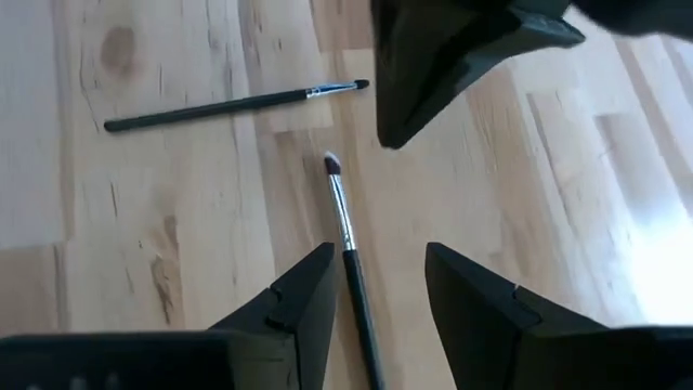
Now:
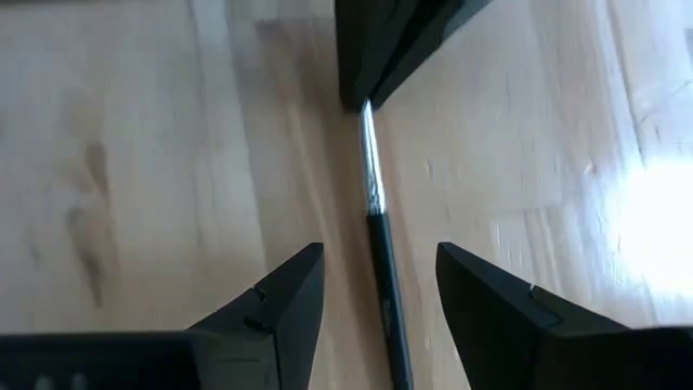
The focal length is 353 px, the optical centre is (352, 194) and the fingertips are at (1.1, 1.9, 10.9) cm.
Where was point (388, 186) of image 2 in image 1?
[361, 234]
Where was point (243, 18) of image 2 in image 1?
[266, 132]
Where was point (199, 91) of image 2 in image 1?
[237, 179]
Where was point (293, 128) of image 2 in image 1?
[299, 201]
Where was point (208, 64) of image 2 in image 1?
[243, 162]
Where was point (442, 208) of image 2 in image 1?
[409, 256]
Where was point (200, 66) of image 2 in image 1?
[238, 164]
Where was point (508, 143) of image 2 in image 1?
[457, 206]
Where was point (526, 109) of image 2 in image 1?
[470, 180]
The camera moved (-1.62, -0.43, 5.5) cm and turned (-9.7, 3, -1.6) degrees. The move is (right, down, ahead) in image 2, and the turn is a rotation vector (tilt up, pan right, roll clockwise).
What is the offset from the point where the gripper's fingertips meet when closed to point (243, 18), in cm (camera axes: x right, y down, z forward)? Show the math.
In image 1: (266, 132)
Lens distortion: small
With the camera's turn undone = (266, 132) rotated by (9.7, -3, 1.6) degrees = (244, 64)
Parallax in y = 64 - 18 = 46 px
Pixels from centre = 64 - 194 = -130 px
Depth = (focal length × move down - pixels from centre × move ahead) / parallax = (353 × (-0.43) - (-130) × 5.5) / 46 = (-151.79 - (-715)) / 46 = 563.21 / 46 = 12.2 cm
Right of the camera = (x - centre x) × depth / focal length = (243 - 352) × 12.2 / 353 = -3.8 cm
Down from the camera = (y - centre y) × depth / focal length = (18 - 194) × 12.2 / 353 = -6.1 cm
Offset = (right, down, depth) - fingertips = (-3.8, -6.1, 12.2) - (1.1, 1.9, 10.9) = (-4.9, -8.0, 1.3) cm
Would the fingertips close on that exact spot? no
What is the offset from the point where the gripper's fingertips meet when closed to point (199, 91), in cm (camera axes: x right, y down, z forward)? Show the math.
In image 1: (237, 179)
Lens distortion: small
With the camera's turn undone = (237, 179) rotated by (9.7, -3, 1.6) degrees = (215, 114)
Parallax in y = 114 - 91 = 23 px
Pixels from centre = 114 - 194 = -80 px
Depth = (focal length × move down - pixels from centre × move ahead) / parallax = (353 × (-0.43) - (-80) × 5.5) / 23 = (-151.79 - (-440)) / 23 = 288.21 / 23 = 12.5 cm
Right of the camera = (x - centre x) × depth / focal length = (199 - 352) × 12.5 / 353 = -5.4 cm
Down from the camera = (y - centre y) × depth / focal length = (91 - 194) × 12.5 / 353 = -3.6 cm
Offset = (right, down, depth) - fingertips = (-5.4, -3.6, 12.5) - (1.1, 1.9, 10.9) = (-6.5, -5.5, 1.6) cm
Would the fingertips close on that exact spot? no
